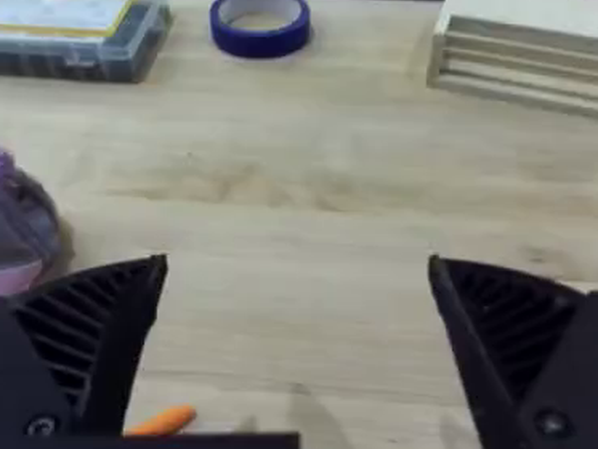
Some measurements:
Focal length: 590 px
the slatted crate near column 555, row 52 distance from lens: 19 in
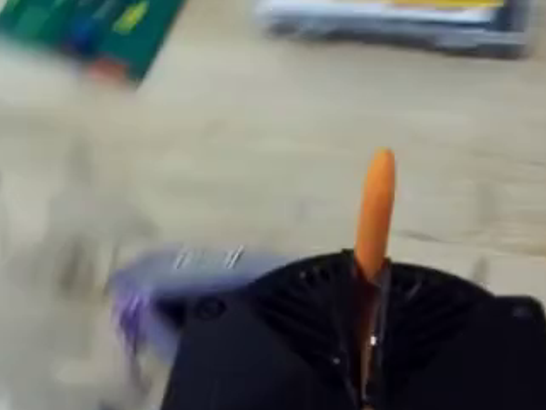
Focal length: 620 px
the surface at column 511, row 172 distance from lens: 16 in
